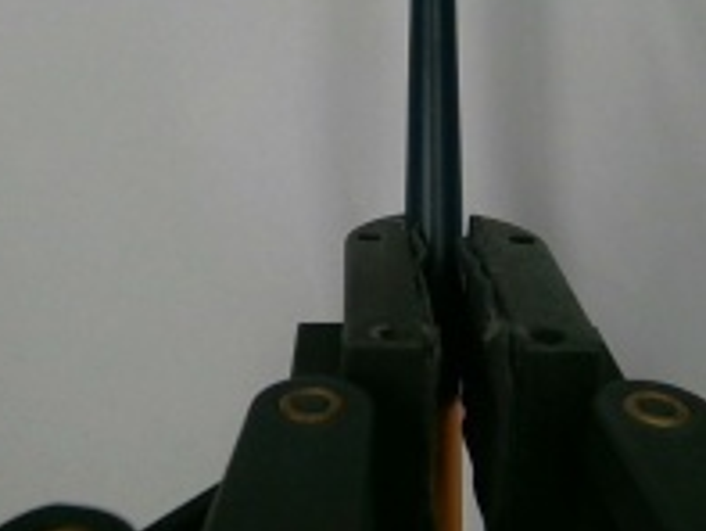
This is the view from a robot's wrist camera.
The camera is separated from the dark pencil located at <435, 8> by 9.6 centimetres.
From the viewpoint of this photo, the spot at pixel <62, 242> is 15.5 centimetres away.
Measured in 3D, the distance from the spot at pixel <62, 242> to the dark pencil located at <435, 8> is 9.4 centimetres.
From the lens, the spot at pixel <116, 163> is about 15.8 centimetres away.
